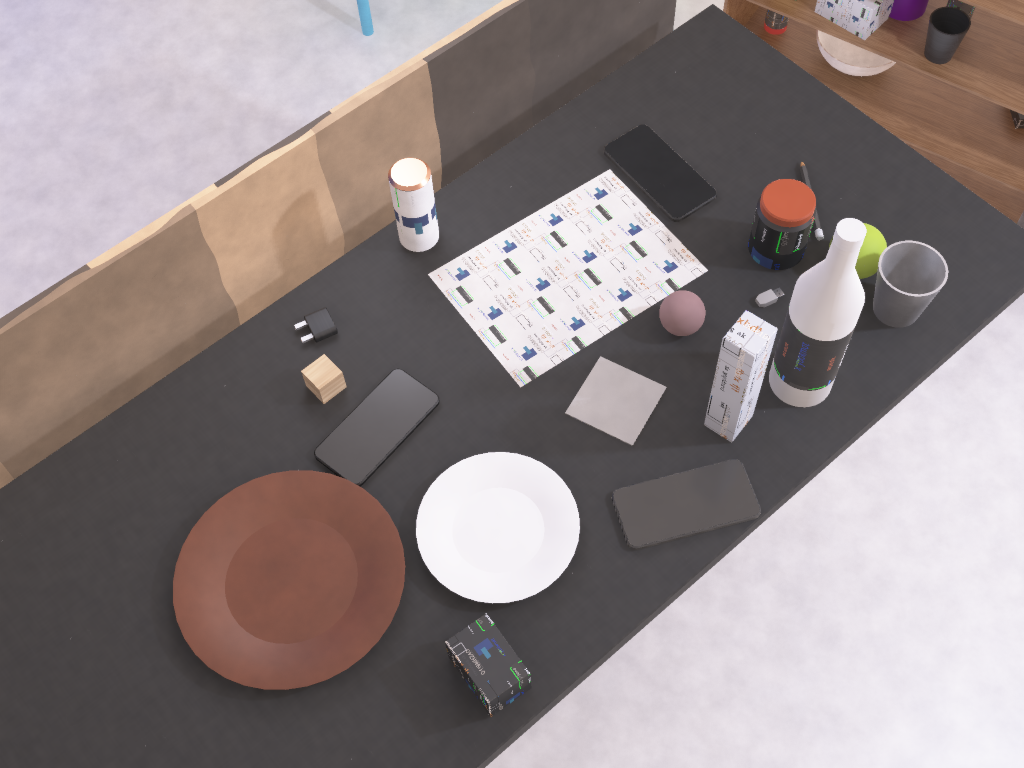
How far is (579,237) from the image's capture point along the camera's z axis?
1.62 metres

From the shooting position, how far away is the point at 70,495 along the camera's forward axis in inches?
57.13

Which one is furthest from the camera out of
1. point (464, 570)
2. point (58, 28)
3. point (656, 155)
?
point (58, 28)

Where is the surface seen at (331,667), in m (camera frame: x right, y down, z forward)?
(-0.194, 0.305, 1.319)

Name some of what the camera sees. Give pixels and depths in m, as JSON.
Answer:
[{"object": "phone", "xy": [685, 504], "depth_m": 1.411}, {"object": "plate", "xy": [288, 580], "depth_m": 1.384}]

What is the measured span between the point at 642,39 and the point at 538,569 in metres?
0.94

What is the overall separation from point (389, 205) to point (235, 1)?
156.7 centimetres

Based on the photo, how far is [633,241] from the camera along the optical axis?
1612mm

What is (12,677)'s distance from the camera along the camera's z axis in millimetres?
1342

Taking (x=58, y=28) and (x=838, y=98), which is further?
(x=58, y=28)

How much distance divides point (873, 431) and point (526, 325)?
1107 mm

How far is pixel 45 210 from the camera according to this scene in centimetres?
274.4

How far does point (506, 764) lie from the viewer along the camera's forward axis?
210.0 cm

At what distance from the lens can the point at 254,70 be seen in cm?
294.1

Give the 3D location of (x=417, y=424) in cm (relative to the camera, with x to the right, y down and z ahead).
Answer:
(-11.4, 4.9, 147.7)

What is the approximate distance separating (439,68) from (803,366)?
62.7cm

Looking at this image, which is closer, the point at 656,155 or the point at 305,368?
the point at 305,368

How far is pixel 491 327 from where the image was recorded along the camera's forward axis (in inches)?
61.06
